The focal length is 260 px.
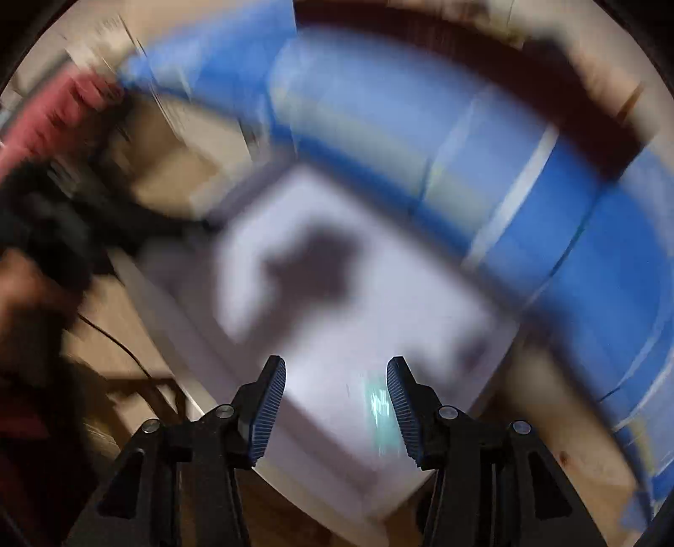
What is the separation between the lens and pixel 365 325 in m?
0.333

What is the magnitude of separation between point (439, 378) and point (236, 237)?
1.187 ft

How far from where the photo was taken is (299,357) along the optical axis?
1.063 feet

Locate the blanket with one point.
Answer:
[590, 253]

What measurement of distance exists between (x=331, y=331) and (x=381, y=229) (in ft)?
0.548

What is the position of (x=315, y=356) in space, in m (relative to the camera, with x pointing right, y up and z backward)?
(-0.027, -0.083, -0.324)

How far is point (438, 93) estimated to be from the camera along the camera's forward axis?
112 mm

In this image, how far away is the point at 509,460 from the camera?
0.162 feet

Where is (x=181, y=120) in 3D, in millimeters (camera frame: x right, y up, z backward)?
(-353, 390, -415)

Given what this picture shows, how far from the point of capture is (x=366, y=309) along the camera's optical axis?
0.340 meters

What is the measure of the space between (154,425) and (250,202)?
15.84 inches

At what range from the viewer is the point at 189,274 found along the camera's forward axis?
1.200 feet

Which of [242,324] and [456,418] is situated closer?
[456,418]

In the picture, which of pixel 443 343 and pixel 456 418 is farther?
pixel 443 343

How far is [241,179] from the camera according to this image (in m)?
0.360

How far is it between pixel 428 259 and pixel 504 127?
26.4 centimetres

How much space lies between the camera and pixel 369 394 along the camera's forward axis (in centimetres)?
30.6
